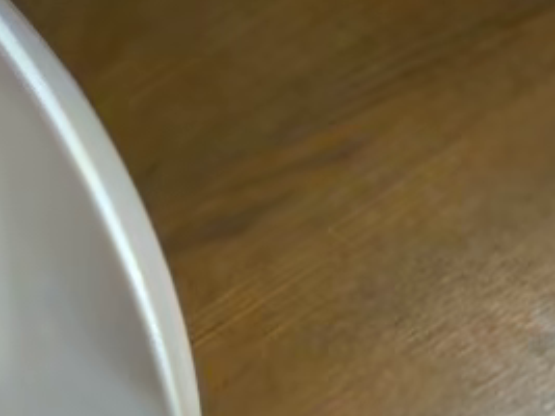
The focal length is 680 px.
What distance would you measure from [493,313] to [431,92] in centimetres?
9.1

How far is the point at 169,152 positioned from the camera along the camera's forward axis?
0.270 m

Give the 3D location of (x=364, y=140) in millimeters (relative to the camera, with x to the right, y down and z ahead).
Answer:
(34, -27, 278)

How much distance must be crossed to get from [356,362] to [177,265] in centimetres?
7.9

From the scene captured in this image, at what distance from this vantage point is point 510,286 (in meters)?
0.275

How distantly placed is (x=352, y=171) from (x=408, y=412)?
0.096 metres

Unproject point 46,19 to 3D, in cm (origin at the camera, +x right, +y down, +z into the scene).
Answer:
(-9.6, -7.8, 27.3)

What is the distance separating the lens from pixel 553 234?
0.280 metres

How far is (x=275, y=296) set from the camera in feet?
0.872

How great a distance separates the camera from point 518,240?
0.279m

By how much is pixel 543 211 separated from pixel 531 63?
0.060m

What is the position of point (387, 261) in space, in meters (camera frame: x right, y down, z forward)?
(0.042, 0.021, 0.272)

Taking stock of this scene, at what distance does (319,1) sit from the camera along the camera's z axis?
285 mm

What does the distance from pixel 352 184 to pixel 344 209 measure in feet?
0.035

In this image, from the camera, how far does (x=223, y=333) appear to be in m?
0.262

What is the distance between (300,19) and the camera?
0.283 meters

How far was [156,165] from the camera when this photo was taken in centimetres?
26.8

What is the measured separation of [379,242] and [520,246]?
0.181 feet
